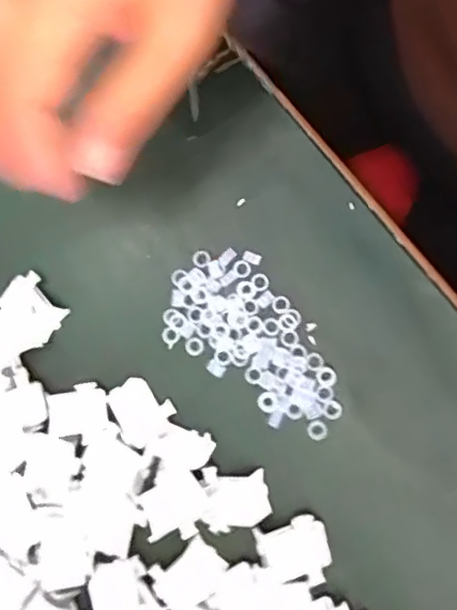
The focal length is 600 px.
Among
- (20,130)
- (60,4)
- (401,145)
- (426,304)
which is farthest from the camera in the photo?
(401,145)

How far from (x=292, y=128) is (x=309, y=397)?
5.39 inches

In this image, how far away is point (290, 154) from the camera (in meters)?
0.31

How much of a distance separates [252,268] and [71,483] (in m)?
0.14

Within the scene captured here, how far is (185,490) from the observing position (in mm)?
305

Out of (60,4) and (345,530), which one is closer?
(60,4)

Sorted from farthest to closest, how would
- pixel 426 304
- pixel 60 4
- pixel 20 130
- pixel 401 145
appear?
pixel 401 145
pixel 426 304
pixel 20 130
pixel 60 4

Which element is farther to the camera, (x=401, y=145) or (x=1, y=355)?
(x=401, y=145)

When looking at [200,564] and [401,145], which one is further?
[401,145]

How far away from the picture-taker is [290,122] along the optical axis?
30.5 centimetres

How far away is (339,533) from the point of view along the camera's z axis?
311 mm

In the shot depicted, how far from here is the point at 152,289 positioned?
318 mm

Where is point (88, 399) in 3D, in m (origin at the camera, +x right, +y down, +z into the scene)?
(-0.073, 0.047, 0.317)

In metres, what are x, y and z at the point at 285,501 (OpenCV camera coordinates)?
(0.027, 0.093, 0.313)

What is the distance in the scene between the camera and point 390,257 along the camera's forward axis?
0.30 meters

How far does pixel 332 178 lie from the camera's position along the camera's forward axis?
302mm

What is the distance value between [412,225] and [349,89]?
0.13 meters

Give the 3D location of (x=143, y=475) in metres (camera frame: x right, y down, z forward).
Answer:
(-0.042, 0.082, 0.313)

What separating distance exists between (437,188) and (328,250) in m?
0.26

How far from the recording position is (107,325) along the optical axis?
1.047 ft

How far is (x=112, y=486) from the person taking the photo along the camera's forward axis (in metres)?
0.32

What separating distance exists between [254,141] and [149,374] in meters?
0.13

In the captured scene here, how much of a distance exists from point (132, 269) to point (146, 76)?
0.13m
